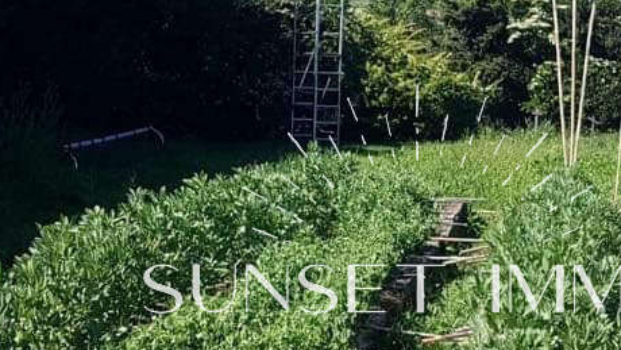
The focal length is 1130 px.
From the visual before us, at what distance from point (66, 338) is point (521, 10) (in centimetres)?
1457

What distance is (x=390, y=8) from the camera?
71.2 ft

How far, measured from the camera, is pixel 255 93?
15911 mm

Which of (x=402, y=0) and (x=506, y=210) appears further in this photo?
(x=402, y=0)

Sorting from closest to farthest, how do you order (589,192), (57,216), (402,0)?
(589,192), (57,216), (402,0)

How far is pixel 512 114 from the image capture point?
61.2 feet

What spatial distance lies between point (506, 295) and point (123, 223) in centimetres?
204

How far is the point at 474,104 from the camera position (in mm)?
17924

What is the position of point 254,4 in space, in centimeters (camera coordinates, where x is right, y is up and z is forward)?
(-76, 235, 1582)

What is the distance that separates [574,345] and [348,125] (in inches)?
492

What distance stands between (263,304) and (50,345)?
95 centimetres

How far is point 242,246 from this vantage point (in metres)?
6.49

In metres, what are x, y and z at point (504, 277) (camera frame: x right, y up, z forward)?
(0.97, -0.51, 5.58)

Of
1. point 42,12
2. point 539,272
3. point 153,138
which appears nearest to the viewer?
point 539,272

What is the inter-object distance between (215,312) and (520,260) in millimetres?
1642

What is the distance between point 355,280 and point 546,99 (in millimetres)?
13031

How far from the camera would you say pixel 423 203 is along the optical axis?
839 centimetres

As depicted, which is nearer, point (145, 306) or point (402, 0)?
point (145, 306)

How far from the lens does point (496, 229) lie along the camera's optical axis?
298 inches

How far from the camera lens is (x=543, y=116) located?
59.0 feet

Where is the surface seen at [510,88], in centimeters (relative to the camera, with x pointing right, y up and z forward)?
(332, 143, 1854)

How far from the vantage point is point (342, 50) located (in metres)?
16.0

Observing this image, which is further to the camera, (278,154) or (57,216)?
(278,154)
